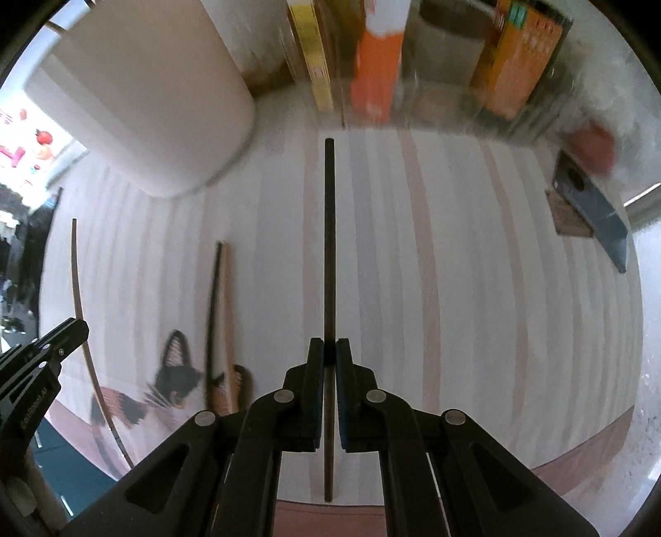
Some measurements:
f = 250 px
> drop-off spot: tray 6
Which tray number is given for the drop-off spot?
Tray 6
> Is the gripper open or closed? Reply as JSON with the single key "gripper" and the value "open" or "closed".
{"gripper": "closed"}
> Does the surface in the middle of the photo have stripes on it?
Yes, it does.
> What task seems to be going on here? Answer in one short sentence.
The gripper seems to be picking up or placing a thin dark stick.
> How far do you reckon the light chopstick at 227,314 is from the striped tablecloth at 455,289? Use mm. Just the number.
147
